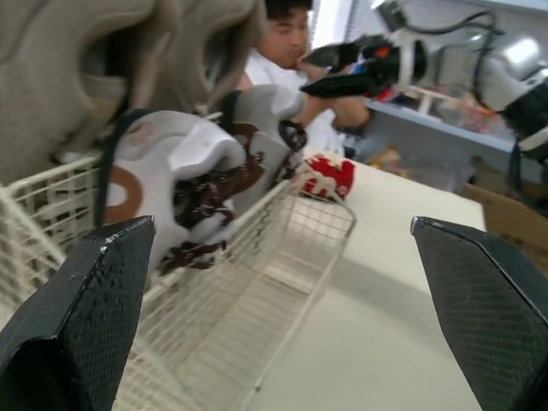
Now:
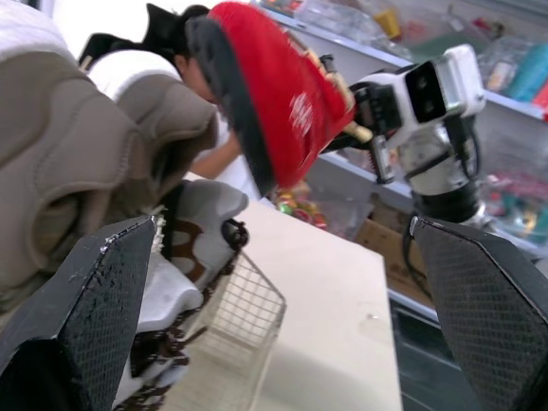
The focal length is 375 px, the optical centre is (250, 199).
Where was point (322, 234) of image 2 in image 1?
[410, 183]
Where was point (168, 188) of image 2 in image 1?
[222, 90]
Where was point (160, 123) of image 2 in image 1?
[205, 11]
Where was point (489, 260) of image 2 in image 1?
on the gripper
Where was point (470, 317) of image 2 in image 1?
on the gripper
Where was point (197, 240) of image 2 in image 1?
[253, 139]
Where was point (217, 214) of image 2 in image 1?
[272, 112]
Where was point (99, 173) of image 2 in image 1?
[128, 6]
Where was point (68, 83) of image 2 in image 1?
out of view
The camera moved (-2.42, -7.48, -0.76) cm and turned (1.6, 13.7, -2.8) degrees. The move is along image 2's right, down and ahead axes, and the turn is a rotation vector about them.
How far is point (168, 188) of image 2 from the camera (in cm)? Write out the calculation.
In image 1: (222, 90)
Lens distortion: small
Without the rotation = (222, 90) rotated by (-1.6, -13.7, 2.8) degrees = (134, 93)
Disparity in y = 93 - 188 = -95 px
Pixels from centre = 93 - 199 = -106 px
Depth = (focal length × move down - pixels from centre × move ahead) / disparity = (375 × (-7.48) - (-106) × (-0.76)) / (-95) = (-2805 - 80.56) / (-95) = -2885.56 / (-95) = 30.4 cm
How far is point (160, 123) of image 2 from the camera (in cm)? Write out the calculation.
In image 1: (205, 11)
Lens distortion: small
Without the rotation = (205, 11) rotated by (-1.6, -13.7, 2.8) degrees = (121, 10)
Disparity in y = 10 - 123 = -113 px
Pixels from centre = 10 - 199 = -189 px
Depth = (focal length × move down - pixels from centre × move ahead) / disparity = (375 × (-7.48) - (-189) × (-0.76)) / (-113) = (-2805 - 143.64) / (-113) = -2948.64 / (-113) = 26.1 cm
